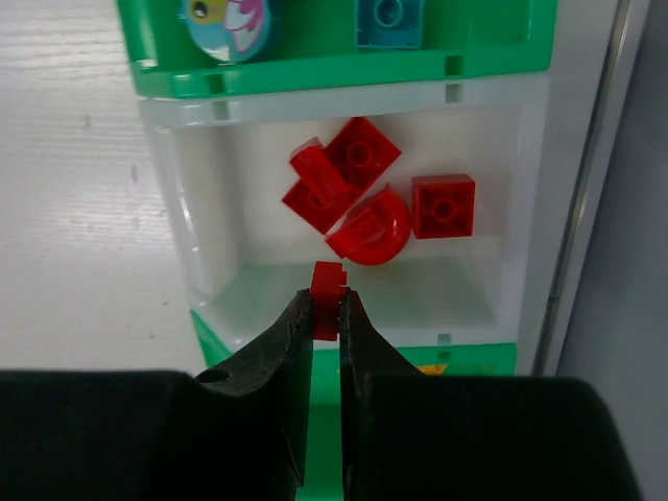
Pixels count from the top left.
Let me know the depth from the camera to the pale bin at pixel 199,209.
0.22 meters.
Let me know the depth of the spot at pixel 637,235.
0.24 meters.
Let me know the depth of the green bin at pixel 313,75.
0.15 meters.
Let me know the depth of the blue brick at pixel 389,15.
0.19 meters.
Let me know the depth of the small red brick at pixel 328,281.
0.14 meters.
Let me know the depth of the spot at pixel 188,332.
0.30 meters.
